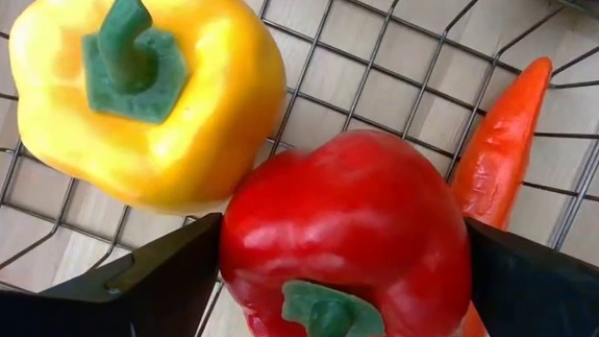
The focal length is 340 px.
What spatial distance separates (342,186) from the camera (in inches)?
3.24

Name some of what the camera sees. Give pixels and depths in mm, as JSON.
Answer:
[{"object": "long orange carrot", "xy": [500, 149], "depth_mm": 147}, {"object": "shiny red pepper", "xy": [344, 243], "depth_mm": 77}, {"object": "green stem", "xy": [147, 88], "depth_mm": 89}]

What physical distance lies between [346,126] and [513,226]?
0.103 meters

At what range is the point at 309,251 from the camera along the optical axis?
79 millimetres

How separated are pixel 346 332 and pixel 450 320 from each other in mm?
26

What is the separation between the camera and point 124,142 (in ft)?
0.296

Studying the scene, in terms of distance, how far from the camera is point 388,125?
0.169 m

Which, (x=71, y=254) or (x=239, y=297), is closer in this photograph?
(x=239, y=297)

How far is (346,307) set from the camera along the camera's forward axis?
3.31 inches

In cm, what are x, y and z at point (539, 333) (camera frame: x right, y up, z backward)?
(4.9, -3.3, -6.7)

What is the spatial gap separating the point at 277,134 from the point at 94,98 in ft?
0.294

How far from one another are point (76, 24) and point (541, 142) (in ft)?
0.669

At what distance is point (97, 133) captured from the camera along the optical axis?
90 mm

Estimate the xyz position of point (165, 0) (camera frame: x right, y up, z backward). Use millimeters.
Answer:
(-36, 45, -90)

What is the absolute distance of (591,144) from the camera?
0.175 m

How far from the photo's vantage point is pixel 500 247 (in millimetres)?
80
